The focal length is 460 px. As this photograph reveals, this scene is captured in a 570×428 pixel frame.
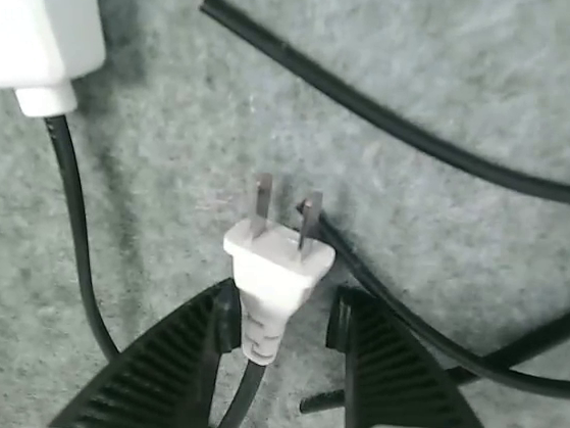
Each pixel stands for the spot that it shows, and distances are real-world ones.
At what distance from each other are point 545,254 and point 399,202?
34 millimetres

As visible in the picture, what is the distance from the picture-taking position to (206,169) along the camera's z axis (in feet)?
0.37

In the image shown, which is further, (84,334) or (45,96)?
(84,334)

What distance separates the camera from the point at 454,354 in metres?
0.12

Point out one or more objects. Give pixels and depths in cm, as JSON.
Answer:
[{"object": "white two-prong plug", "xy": [277, 264], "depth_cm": 10.4}, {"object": "white outlet socket", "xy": [17, 29], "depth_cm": 8.3}]

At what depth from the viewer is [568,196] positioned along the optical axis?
3.64 inches

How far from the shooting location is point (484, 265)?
4.24 inches

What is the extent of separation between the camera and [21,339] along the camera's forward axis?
0.16 metres

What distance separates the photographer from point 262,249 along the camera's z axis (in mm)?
107

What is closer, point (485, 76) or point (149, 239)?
point (485, 76)

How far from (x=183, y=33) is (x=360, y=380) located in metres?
0.08

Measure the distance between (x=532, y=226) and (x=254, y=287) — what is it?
64mm

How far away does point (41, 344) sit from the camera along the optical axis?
0.16 meters

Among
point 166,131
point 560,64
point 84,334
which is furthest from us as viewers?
point 84,334

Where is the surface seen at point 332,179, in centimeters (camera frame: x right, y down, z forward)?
(1.1, -0.8, 10.6)

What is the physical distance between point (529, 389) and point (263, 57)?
0.328 feet

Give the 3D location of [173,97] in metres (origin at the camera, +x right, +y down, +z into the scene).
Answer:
(-0.025, -0.026, 0.104)

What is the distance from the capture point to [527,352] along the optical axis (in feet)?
0.37
